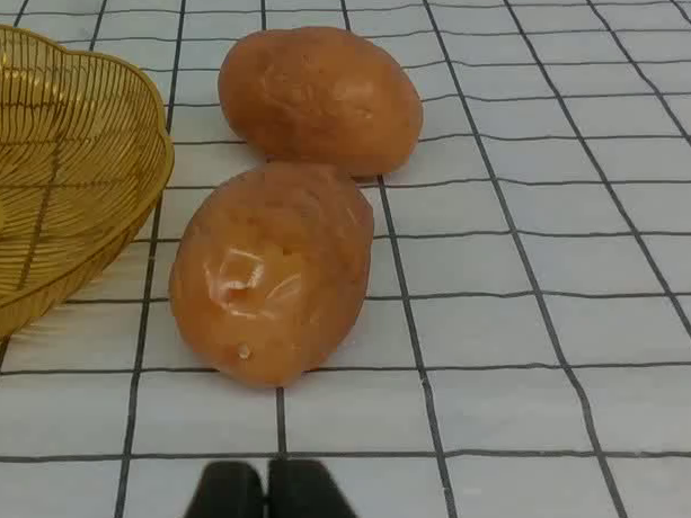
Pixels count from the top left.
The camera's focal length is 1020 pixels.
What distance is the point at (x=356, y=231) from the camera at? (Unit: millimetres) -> 342 mm.
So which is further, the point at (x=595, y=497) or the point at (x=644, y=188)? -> The point at (x=644, y=188).
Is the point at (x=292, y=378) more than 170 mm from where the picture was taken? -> Yep.
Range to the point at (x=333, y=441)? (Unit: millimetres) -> 320 mm.
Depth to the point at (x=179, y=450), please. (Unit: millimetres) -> 313 mm.
